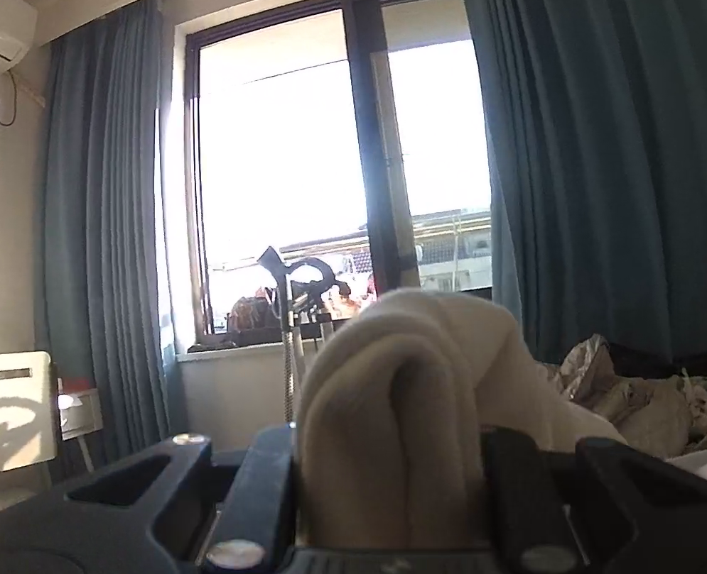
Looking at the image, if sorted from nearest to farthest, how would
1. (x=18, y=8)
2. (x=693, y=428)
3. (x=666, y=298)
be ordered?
(x=693, y=428) → (x=666, y=298) → (x=18, y=8)

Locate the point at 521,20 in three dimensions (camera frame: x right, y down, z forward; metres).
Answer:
(0.569, -0.930, 1.612)

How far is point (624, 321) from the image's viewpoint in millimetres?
1512

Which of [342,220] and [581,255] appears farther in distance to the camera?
[342,220]

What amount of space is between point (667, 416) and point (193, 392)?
1.613m

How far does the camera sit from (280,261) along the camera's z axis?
1.503 m

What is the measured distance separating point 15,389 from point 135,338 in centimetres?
61.7

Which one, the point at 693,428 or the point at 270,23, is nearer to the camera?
the point at 693,428

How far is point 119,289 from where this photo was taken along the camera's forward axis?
194.1cm

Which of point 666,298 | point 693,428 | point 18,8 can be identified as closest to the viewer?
point 693,428

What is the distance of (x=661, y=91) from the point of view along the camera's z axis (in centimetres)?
150.1

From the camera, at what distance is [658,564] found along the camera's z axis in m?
0.049

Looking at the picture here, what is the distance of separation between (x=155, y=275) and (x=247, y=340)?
16.96 inches

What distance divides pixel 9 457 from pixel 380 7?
214.3 cm

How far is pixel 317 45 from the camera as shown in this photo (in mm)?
2081

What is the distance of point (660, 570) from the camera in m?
0.048

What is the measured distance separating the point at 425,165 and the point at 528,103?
47.0cm

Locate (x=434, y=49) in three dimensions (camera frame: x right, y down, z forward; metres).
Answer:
(0.309, -0.941, 1.935)

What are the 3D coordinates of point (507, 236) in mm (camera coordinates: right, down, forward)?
(470, -154, 1572)

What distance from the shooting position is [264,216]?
2141 mm

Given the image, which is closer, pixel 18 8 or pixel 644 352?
pixel 644 352

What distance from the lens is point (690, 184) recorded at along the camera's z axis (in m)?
1.473

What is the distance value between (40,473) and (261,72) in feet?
6.416
